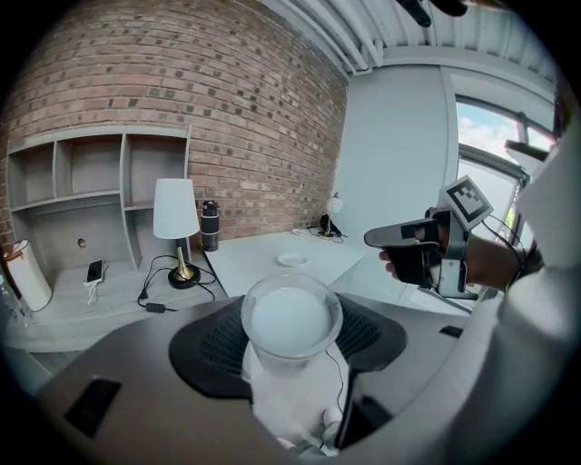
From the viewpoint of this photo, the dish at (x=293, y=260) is 29 inches away.
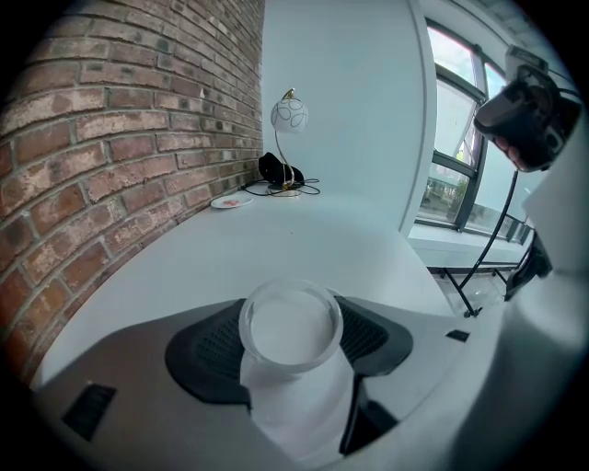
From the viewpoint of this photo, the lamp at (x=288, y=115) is 14 inches away.
